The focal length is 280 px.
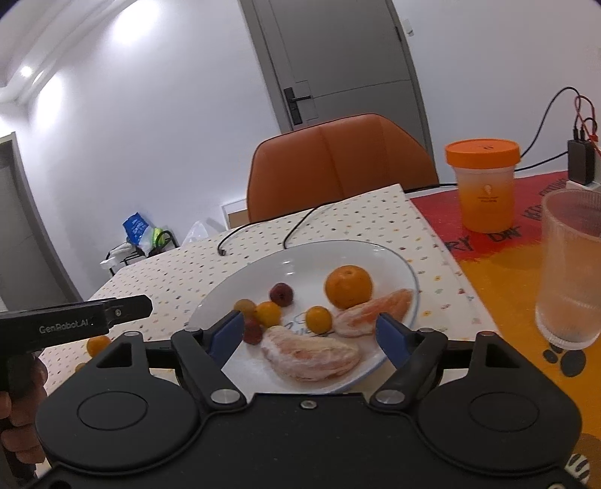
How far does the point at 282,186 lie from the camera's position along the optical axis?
0.65 meters

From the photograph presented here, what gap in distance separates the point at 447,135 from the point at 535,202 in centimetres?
115.1

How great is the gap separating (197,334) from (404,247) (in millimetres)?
280

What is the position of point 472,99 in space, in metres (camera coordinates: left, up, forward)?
(-0.666, 0.612, 0.889)

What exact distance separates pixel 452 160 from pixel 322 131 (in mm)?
475

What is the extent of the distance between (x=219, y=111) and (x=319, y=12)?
87.4cm

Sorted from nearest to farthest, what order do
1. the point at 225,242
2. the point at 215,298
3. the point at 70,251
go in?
the point at 215,298 < the point at 225,242 < the point at 70,251

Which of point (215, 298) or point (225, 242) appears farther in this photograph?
point (225, 242)

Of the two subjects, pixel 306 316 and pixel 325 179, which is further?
pixel 325 179

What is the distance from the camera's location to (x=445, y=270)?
25.8 cm

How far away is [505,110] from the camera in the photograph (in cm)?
70.0

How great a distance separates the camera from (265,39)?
4.307 ft

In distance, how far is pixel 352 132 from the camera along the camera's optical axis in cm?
68.2

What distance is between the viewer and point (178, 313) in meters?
0.34

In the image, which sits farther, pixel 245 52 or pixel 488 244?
pixel 245 52

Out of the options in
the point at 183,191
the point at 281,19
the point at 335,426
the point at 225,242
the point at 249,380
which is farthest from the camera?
the point at 183,191

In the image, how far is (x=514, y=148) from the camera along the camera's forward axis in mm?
246

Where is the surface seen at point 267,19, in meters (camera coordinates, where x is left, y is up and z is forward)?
(0.253, 1.373, 1.248)

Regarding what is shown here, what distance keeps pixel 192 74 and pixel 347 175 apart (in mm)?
1437

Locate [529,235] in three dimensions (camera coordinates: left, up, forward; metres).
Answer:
(-0.273, 0.018, 0.272)

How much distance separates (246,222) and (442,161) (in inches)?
49.73

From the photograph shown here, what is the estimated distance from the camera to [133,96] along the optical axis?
1.47m

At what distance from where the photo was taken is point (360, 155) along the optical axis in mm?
685
